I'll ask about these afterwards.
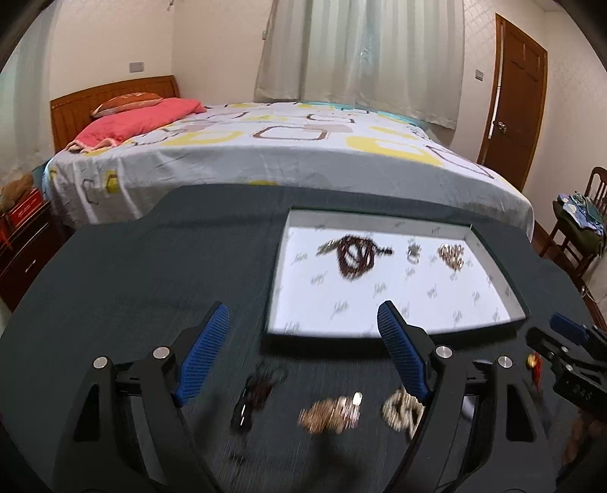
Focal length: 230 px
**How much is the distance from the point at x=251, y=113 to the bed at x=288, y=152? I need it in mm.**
789

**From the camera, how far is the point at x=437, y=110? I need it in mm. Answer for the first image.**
1429

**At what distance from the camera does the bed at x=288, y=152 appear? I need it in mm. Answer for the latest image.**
512

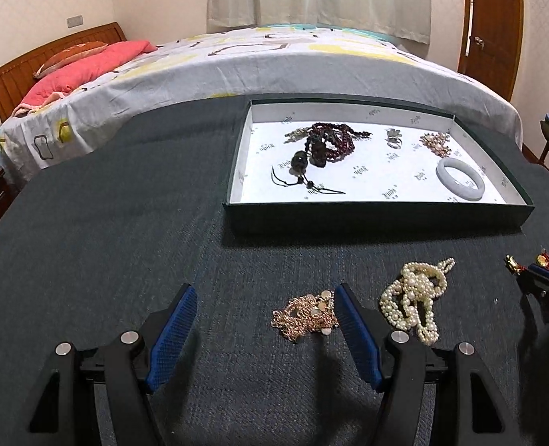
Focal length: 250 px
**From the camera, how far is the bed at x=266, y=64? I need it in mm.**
443

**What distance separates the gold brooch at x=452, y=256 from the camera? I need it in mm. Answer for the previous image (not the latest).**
305

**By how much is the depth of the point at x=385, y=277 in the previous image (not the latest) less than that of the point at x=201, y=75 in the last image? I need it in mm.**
179

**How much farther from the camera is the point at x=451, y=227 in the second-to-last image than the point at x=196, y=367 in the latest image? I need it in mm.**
224

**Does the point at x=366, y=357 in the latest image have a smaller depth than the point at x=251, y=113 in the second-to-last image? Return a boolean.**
True

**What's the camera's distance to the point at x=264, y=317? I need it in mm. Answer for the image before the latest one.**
231

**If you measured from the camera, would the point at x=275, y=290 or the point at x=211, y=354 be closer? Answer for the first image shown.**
point at x=211, y=354

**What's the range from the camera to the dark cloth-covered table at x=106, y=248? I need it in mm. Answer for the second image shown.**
186

